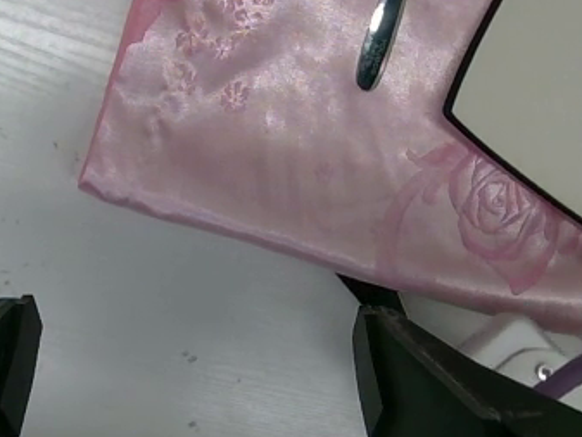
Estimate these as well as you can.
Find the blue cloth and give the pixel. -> not in frame
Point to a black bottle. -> not in view
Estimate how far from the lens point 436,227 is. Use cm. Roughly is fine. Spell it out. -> thirty-nine centimetres
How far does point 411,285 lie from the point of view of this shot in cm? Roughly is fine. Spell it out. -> thirty-eight centimetres
